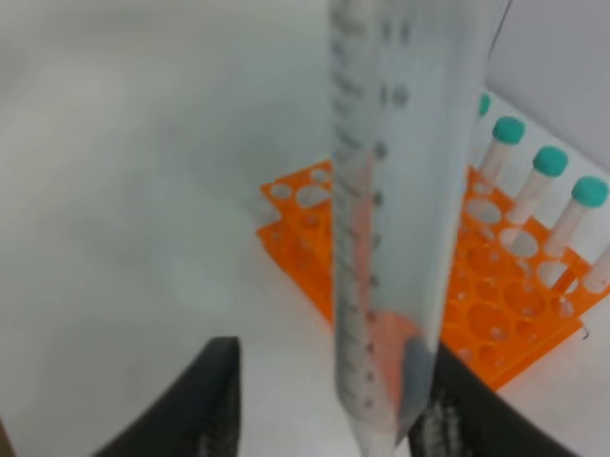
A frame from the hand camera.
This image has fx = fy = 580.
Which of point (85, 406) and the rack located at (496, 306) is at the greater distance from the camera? That's the rack located at (496, 306).
